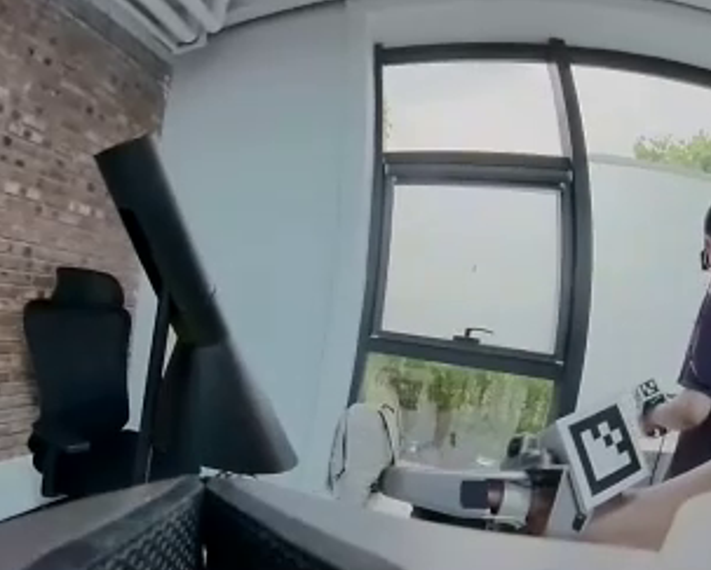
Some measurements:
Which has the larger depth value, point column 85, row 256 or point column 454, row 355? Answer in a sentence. In terms of distance to the camera, between point column 85, row 256 and point column 454, row 355 the larger belongs to point column 454, row 355.
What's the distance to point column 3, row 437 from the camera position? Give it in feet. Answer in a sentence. Seen from the camera, point column 3, row 437 lies at a depth of 2.8 feet.
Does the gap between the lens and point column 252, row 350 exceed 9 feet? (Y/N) N
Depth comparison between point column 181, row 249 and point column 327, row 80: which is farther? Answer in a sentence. Seen from the camera, of point column 181, row 249 and point column 327, row 80 the further one is point column 327, row 80.
